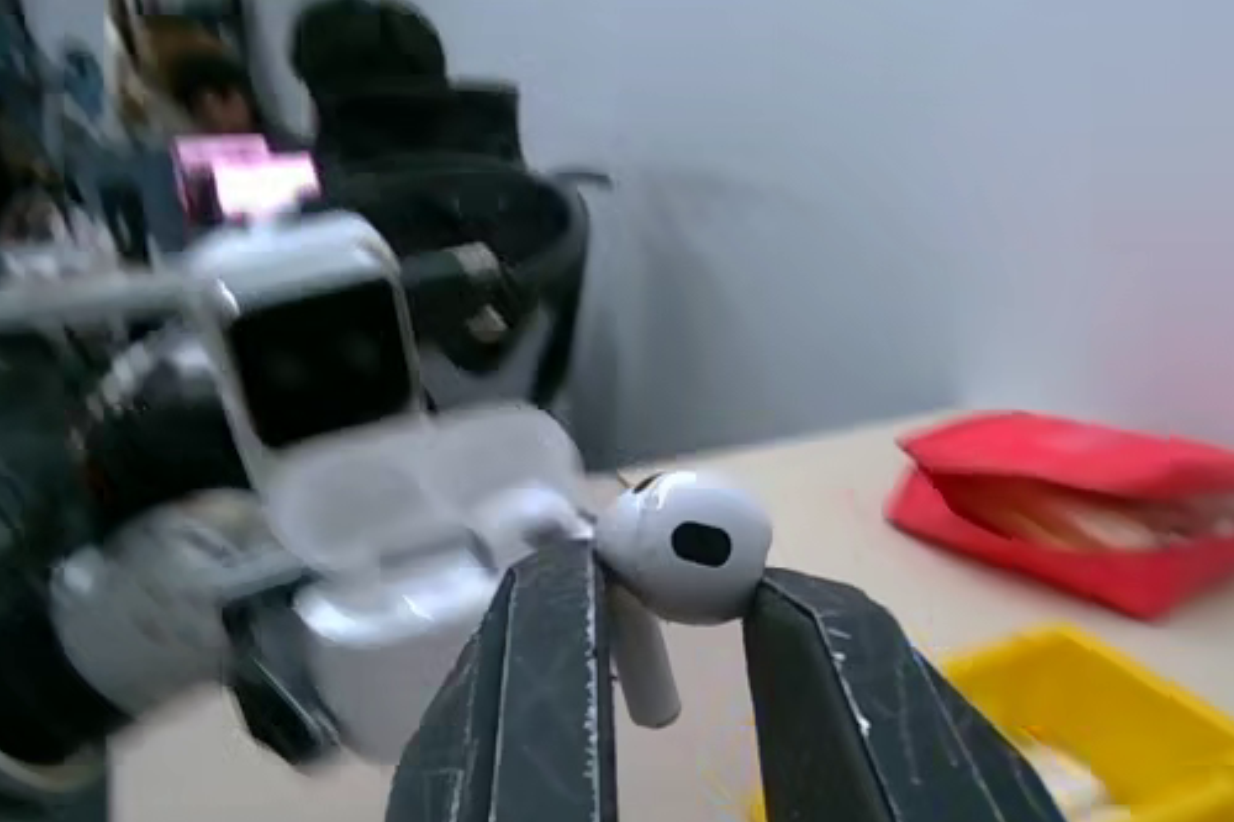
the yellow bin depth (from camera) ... 17 inches
